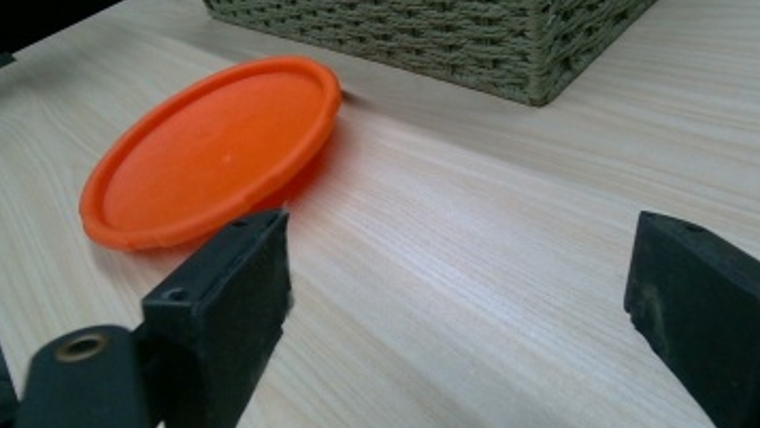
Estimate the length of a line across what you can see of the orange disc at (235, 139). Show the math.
True size ~ 14.1 cm
Opposite edges: (85, 227), (336, 81)
Size in the image = sqrt((336 - 85)**2 + (227 - 81)**2) = 290 px
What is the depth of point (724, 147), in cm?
18.4
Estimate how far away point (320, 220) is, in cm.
21.4
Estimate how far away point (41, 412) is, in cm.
5.0
